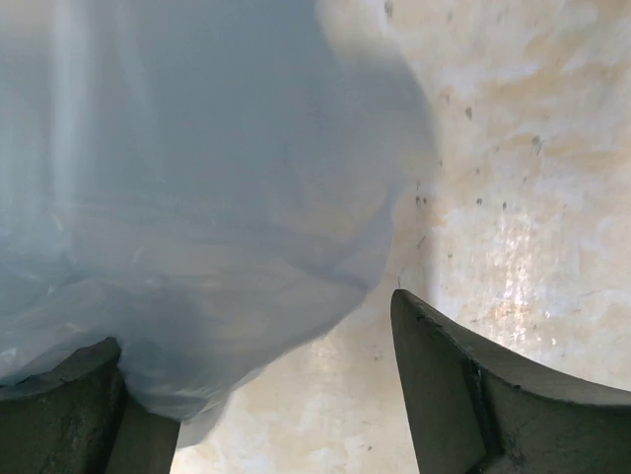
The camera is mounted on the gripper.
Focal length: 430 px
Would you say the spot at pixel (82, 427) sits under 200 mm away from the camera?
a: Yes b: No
a: Yes
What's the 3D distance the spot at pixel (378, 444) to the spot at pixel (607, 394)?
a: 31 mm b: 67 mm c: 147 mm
c: 147 mm
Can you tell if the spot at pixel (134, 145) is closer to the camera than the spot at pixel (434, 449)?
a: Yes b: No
b: No
